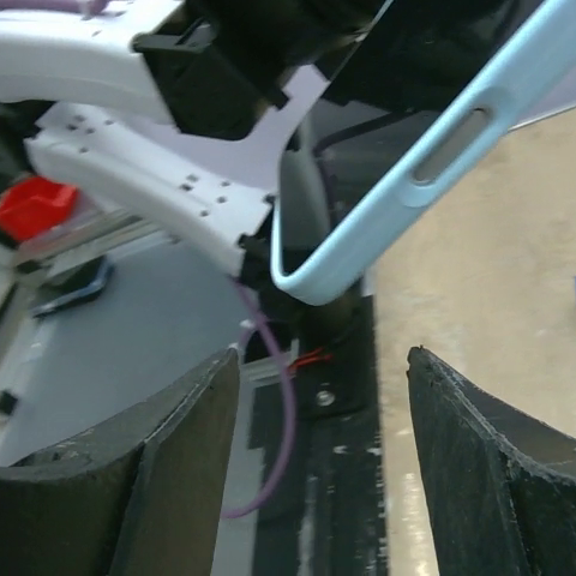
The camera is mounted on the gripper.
Question: How far sideways must you move the gripper to be aligned with the pale-blue soft-looking phone case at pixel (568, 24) in cm? Roughly is fine. Write numbers in words.
Answer: four centimetres to the right

